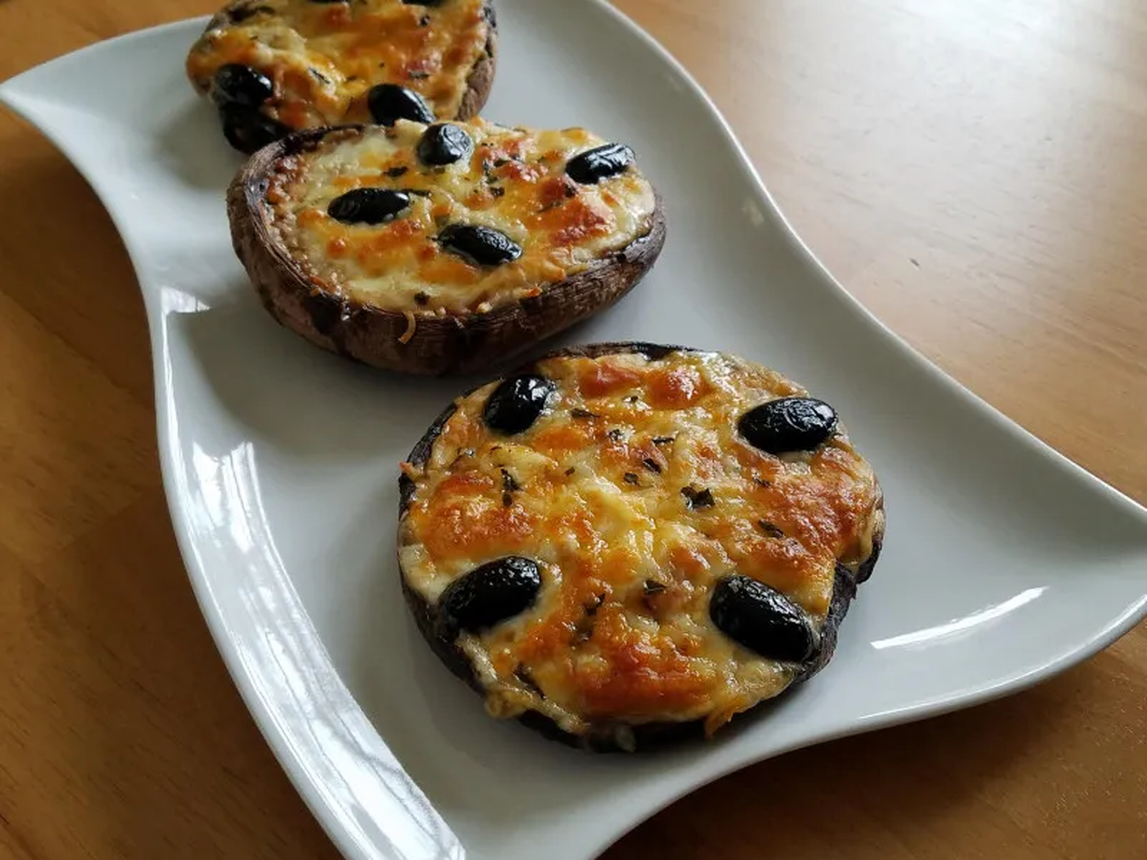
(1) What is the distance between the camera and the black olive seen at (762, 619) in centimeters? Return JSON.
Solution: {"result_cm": 32.3}
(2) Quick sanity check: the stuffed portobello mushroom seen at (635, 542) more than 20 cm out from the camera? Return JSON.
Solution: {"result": true}
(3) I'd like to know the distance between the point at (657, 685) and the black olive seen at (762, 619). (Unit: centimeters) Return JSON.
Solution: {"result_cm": 2.4}
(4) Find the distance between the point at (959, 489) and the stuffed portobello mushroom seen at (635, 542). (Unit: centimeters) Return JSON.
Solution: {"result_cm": 8.3}
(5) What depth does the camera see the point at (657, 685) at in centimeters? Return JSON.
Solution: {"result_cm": 31.7}
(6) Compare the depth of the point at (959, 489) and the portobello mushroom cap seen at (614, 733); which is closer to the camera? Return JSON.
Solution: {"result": "portobello mushroom cap seen at (614, 733)"}
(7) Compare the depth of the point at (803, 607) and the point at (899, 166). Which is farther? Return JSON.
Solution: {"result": "point at (899, 166)"}
